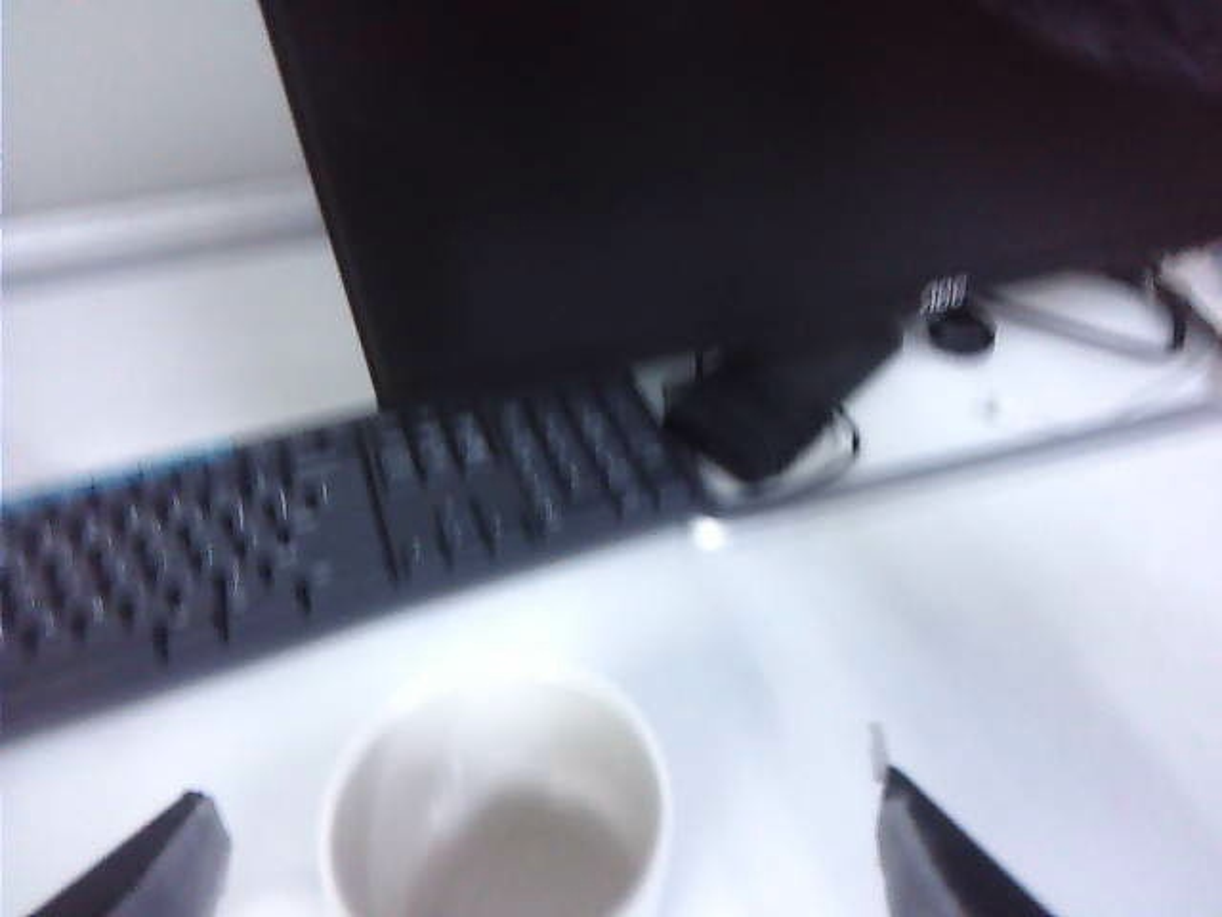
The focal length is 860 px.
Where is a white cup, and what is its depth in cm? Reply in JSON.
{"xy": [495, 812], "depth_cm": 28.2}
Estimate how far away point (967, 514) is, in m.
0.438
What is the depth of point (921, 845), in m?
0.082
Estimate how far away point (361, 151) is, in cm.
28.6
